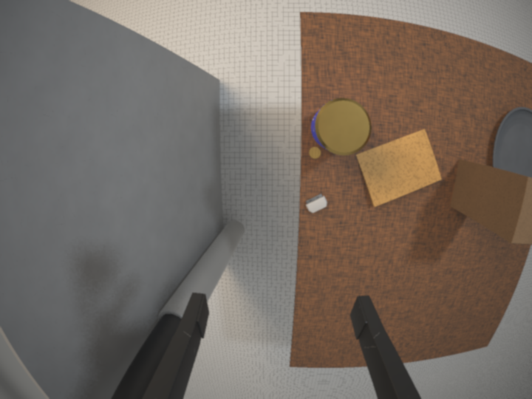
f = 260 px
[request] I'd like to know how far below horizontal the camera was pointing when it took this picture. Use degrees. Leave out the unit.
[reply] 74
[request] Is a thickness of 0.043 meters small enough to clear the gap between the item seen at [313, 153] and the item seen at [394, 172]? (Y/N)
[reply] Y
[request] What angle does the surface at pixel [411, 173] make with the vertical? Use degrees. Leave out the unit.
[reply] 81
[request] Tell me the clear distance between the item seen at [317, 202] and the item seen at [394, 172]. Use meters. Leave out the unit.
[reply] 0.075
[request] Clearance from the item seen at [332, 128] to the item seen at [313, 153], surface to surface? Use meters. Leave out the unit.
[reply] 0.006
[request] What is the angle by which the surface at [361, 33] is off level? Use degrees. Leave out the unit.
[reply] 0
